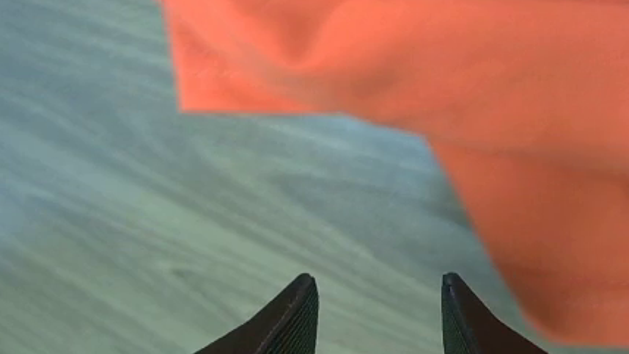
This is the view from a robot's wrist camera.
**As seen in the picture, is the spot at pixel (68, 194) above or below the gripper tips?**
above

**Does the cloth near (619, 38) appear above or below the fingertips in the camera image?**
above

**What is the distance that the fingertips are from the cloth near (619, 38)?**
3.2in

